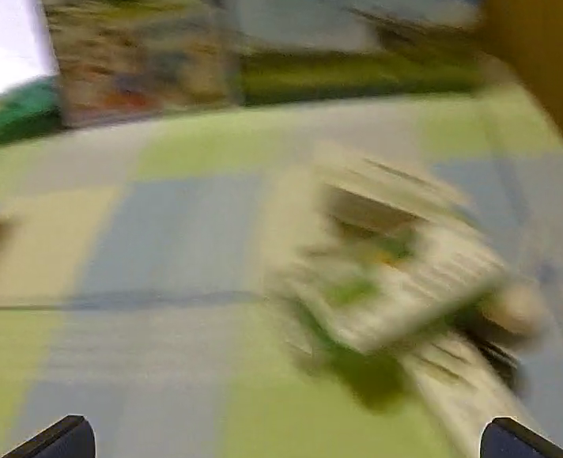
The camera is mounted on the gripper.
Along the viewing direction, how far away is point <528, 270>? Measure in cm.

41.4 cm

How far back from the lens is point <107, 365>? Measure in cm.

38.8 cm

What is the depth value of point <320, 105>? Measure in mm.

679 mm

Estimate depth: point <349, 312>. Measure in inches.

12.5 in

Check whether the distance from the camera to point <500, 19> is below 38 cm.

No

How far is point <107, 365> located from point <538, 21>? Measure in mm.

707 mm

